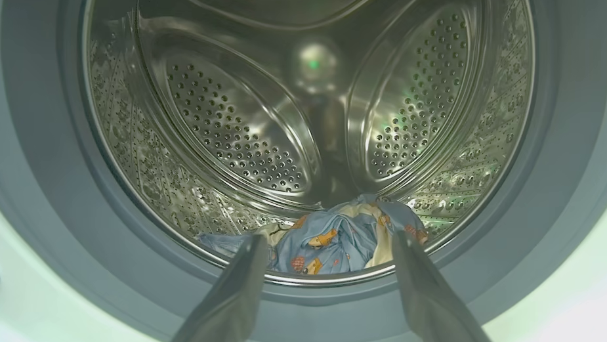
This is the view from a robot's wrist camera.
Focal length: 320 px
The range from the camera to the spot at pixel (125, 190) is 9.8 inches.
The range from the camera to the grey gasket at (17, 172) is 6.4 inches.
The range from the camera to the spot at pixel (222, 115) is 19.5 inches.
